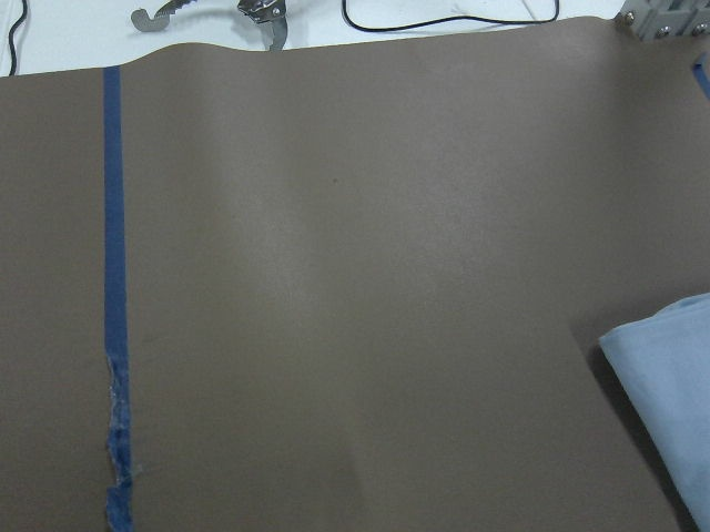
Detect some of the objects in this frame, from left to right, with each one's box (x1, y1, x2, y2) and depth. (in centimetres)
blue tape strip: [103, 66, 133, 532]; 24.6 cm
light blue folded cloth: [600, 294, 710, 532]; 24.9 cm
blue tape strip: [692, 53, 710, 100]; 37.5 cm

